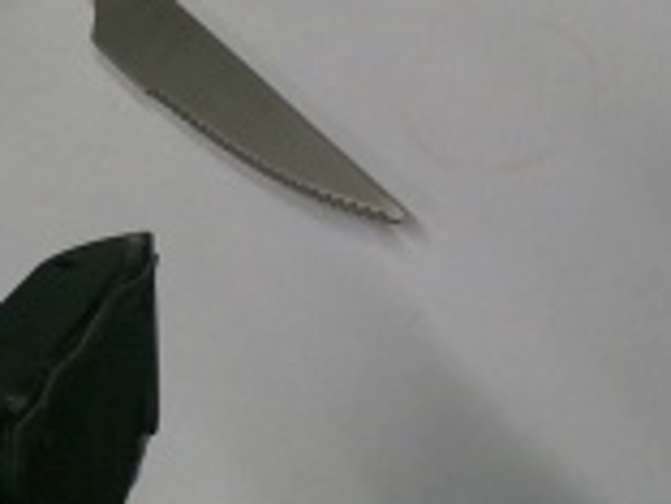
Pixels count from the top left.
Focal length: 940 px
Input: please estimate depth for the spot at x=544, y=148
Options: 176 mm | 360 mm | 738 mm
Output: 176 mm
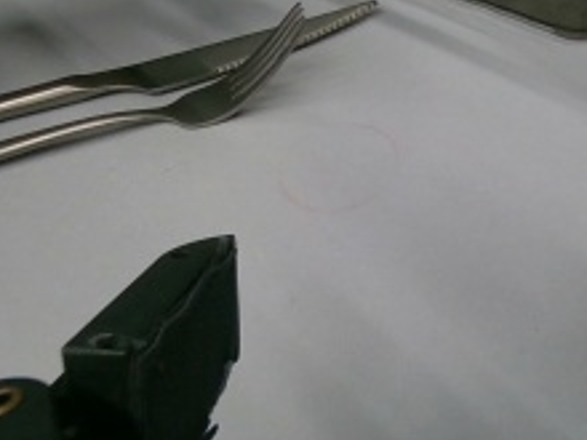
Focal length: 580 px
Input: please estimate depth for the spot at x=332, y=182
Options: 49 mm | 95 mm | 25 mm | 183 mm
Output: 183 mm
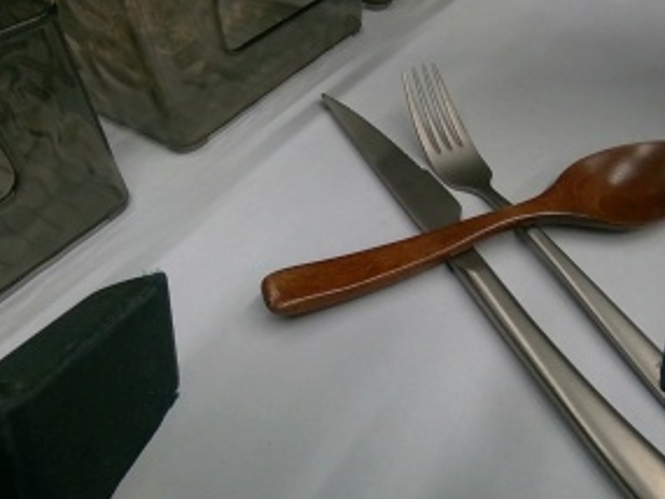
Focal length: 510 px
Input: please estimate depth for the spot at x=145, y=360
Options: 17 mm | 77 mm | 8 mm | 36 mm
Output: 77 mm
